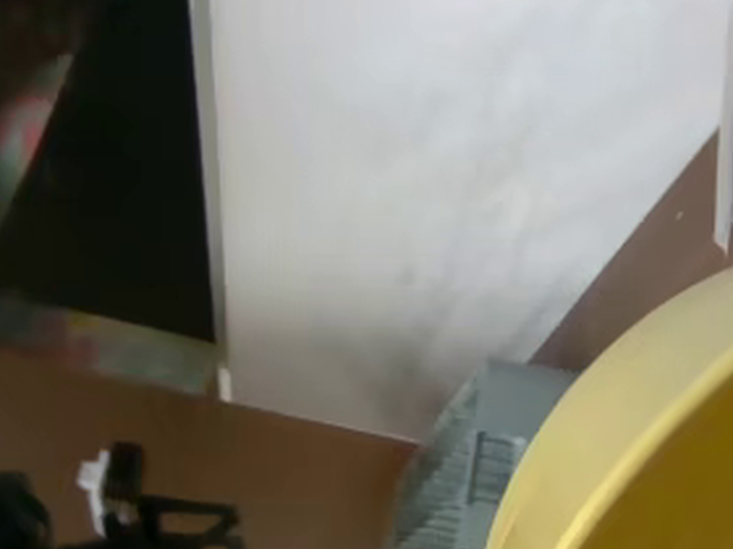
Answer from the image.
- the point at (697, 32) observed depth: 52.7 cm
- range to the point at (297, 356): 111.0 cm
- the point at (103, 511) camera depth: 70.7 cm
